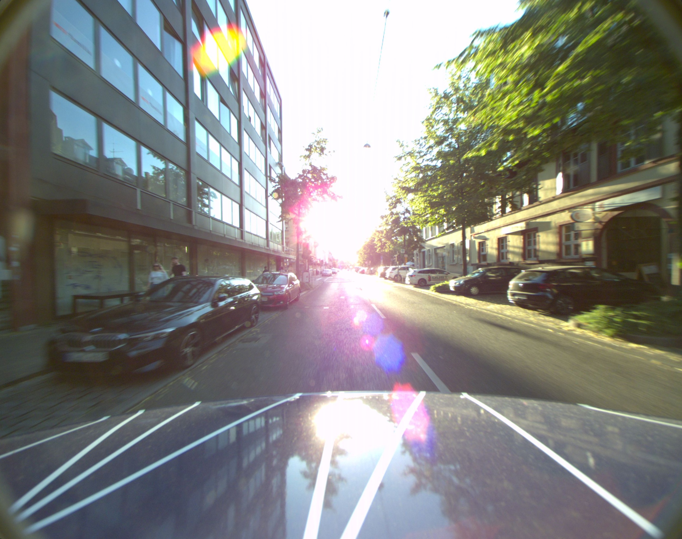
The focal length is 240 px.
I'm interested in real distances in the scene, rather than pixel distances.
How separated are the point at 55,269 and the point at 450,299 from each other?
47.8 feet

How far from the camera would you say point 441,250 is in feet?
101

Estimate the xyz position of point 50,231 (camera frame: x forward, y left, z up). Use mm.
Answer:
(6214, 7572, 1061)

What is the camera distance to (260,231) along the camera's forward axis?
23851mm

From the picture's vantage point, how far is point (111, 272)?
7.87m

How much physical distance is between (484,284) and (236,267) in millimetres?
15512

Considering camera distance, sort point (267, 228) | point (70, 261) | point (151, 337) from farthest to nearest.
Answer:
point (267, 228), point (70, 261), point (151, 337)

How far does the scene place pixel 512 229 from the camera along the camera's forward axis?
678 inches

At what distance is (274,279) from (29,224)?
6.78 meters

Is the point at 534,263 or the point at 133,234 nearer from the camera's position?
the point at 133,234

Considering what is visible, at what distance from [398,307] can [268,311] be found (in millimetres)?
5455

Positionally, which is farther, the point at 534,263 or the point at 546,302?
the point at 534,263

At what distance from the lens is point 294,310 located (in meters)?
10.1

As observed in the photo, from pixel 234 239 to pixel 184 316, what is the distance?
13291mm

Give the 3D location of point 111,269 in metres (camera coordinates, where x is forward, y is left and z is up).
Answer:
(7.86, 7.57, 0.10)

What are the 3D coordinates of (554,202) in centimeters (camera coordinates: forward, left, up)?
(1389, -1230, 404)

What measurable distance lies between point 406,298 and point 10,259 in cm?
1340

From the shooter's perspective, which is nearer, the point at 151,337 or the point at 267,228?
the point at 151,337

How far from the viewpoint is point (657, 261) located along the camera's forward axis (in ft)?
38.5

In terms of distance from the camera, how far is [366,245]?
217 feet

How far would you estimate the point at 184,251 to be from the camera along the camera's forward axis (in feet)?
37.5

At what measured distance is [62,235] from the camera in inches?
256

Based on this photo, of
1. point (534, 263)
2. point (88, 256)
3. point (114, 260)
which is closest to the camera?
point (88, 256)
